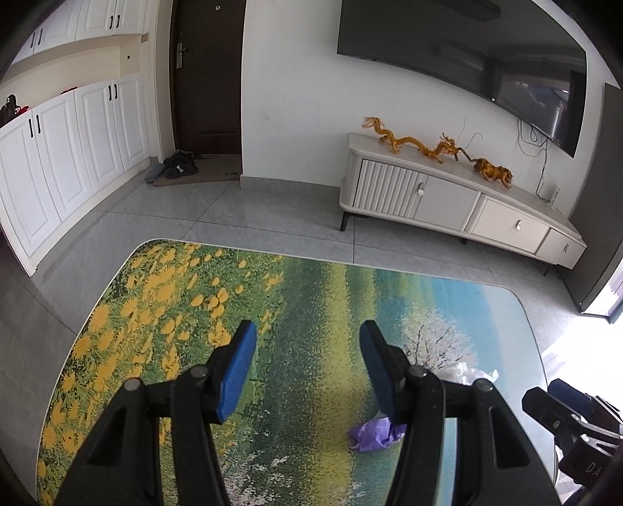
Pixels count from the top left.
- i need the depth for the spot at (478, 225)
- 0.947 m.
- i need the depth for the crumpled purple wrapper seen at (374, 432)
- 0.126 m.
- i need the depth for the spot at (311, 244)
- 1.035 m.
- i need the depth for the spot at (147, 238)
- 1.004 m.
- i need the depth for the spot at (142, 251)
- 0.276 m.
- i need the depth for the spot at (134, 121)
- 1.299 m.
